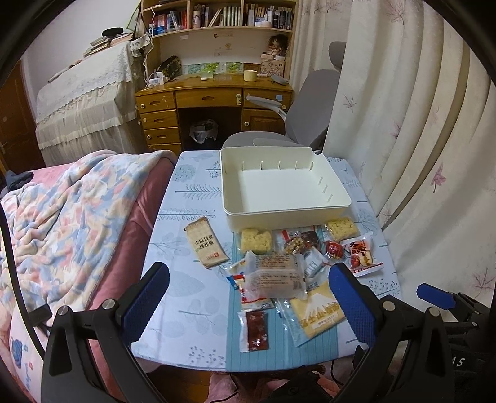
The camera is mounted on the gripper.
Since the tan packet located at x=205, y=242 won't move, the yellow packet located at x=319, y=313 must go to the left in the image to meet it.
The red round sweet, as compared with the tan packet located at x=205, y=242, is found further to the right in the image.
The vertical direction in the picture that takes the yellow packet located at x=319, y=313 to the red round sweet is up.
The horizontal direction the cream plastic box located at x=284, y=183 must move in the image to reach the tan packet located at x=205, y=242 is left.
